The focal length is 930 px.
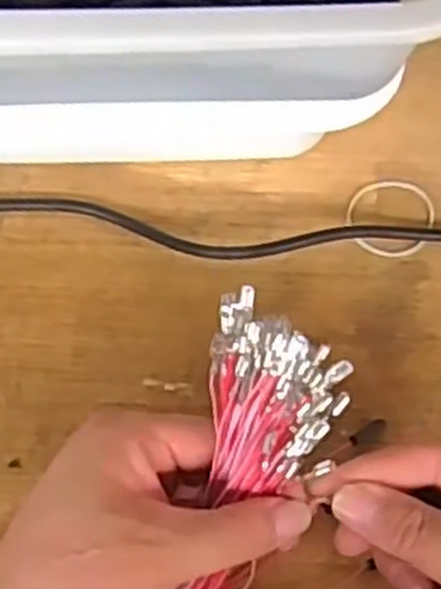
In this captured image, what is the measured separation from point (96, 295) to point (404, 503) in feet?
0.678

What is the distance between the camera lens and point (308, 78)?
0.399 metres

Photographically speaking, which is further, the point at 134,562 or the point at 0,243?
the point at 0,243

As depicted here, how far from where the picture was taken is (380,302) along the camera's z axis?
1.567ft

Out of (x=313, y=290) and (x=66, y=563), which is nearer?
(x=66, y=563)

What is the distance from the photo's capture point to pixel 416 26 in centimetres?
34.9

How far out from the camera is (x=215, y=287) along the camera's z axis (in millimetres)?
475

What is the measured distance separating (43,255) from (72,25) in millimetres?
165

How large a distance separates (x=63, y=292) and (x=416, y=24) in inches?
8.73

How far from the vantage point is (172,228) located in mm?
493

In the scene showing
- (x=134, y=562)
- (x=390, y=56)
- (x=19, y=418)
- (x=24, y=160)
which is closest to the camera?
(x=134, y=562)

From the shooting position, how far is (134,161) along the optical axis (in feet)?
1.667

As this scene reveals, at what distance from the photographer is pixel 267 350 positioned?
1.099 feet

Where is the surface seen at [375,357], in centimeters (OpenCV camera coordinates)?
(7.9, 3.2, 46.4)

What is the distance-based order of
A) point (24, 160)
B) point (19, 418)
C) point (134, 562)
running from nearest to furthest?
point (134, 562) → point (19, 418) → point (24, 160)

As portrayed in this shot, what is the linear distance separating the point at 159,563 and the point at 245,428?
6.0 centimetres

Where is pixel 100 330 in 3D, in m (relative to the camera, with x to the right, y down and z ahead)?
(-0.060, 0.018, 0.470)

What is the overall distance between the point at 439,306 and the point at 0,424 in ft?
0.748

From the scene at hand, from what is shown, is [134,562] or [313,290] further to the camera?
[313,290]

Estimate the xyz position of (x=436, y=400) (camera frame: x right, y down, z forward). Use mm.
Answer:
(107, 53, 452)

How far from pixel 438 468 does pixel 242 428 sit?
0.078m

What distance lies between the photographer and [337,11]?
35.8 centimetres

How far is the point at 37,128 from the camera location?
0.493 metres
